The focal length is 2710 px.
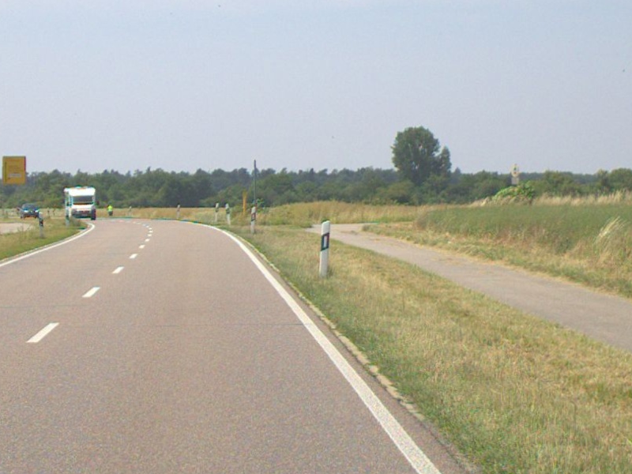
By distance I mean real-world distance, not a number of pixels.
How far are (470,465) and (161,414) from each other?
3946mm

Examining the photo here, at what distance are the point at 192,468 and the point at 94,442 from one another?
1.70 meters

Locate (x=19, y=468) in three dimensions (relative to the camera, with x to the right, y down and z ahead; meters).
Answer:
(-1.63, 1.27, 14.85)

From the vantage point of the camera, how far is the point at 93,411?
18.8m

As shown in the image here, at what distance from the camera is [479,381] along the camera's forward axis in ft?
67.1

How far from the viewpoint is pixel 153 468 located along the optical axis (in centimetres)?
1490

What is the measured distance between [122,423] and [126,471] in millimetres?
3069

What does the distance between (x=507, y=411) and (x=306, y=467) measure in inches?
118

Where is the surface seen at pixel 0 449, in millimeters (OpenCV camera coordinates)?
(-1859, 1242, 15915)

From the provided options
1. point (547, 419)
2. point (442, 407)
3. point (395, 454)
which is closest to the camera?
point (395, 454)

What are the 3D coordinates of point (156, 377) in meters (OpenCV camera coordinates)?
(-1.31, 1.14, 22.15)

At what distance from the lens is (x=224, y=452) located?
51.9ft

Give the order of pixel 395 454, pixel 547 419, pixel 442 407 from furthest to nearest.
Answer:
pixel 442 407, pixel 547 419, pixel 395 454

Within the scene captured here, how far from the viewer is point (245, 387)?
2096 centimetres

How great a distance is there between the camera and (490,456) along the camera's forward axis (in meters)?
15.6

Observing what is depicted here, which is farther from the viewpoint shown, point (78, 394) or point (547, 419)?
point (78, 394)

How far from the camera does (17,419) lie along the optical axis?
1794 centimetres

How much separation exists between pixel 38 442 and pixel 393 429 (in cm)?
234

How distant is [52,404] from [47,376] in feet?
9.50

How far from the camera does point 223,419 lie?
59.1 feet

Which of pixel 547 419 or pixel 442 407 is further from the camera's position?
pixel 442 407

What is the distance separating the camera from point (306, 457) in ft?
50.8
